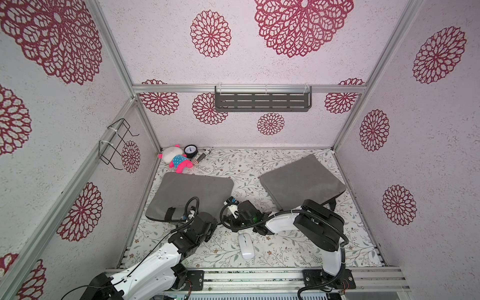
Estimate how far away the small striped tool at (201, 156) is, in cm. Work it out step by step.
Edges: (192, 163), (210, 149)
Physical size ≈ 14.8 cm
Apparent size = √((210 − 192)² + (163 − 149)²) = 23 px
Focal length ≈ 190 px
Distance = focal length × physical size ÷ apparent size = 190 × 14.8 ÷ 23 = 122.3 cm
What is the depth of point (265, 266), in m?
0.795
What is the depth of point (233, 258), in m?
0.813
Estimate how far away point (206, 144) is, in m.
1.258
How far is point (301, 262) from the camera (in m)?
0.802
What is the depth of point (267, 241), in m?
0.859
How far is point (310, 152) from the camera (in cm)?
122.1
